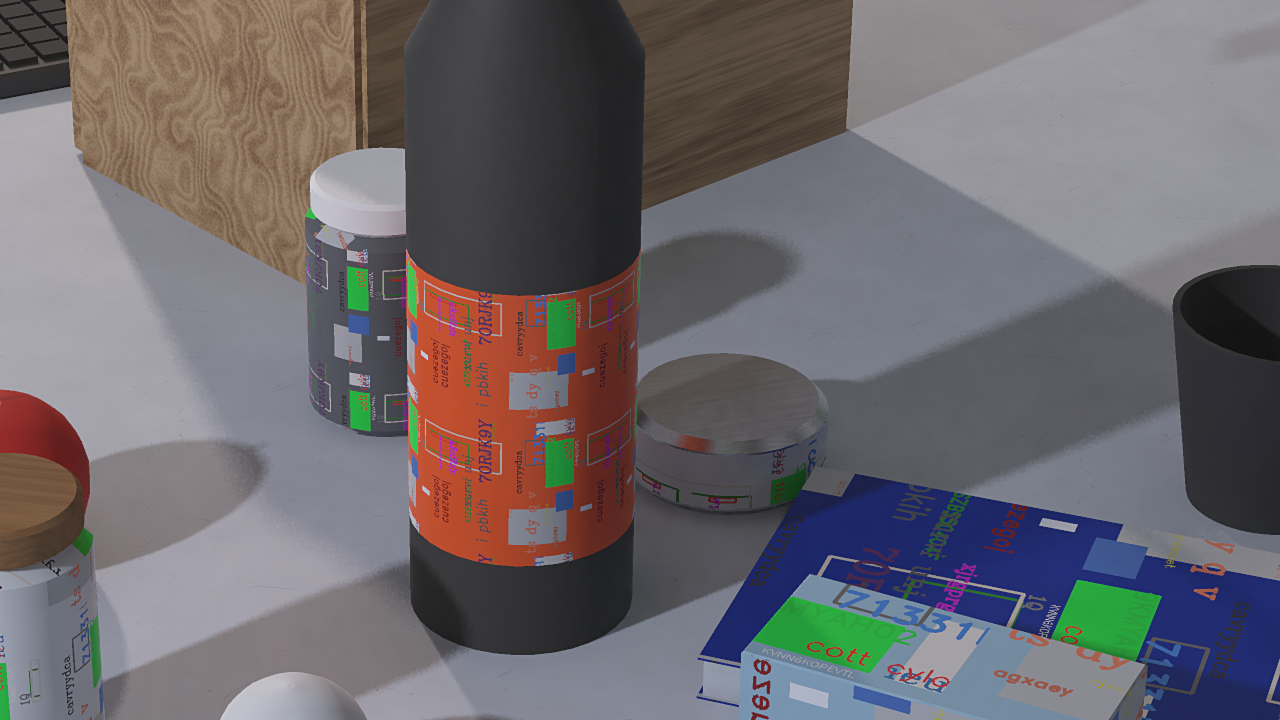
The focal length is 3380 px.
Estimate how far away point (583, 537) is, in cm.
128.6
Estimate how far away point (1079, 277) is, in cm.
160.1
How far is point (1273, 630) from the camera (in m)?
1.29
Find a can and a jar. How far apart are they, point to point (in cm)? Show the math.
Can: pixel (728, 433), depth: about 138.8 cm
Jar: pixel (358, 292), depth: about 141.2 cm
Gap in the image plane: about 16.5 cm
Depth gap = 141.2 - 138.8 = 2.4 cm
Straight-line distance = sqrt(gap in the image plane^2 + depth gap^2) = sqrt(16.5^2 + 2.4^2) = 16.7 cm
